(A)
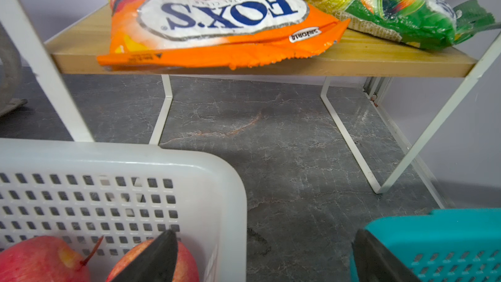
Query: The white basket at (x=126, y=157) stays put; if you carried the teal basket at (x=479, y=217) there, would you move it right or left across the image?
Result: left
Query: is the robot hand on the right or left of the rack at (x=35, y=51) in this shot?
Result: right
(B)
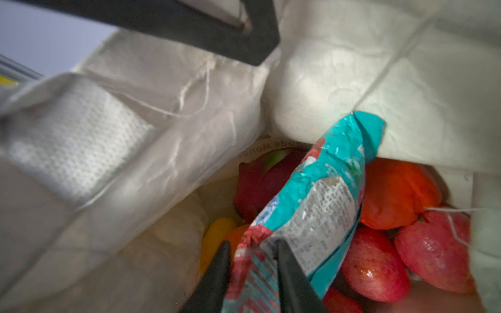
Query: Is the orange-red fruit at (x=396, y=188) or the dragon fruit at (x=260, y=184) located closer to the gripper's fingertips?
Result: dragon fruit
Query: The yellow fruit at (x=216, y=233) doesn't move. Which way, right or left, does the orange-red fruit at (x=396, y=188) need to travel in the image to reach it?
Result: left
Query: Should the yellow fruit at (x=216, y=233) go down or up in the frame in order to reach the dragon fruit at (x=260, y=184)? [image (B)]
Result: up
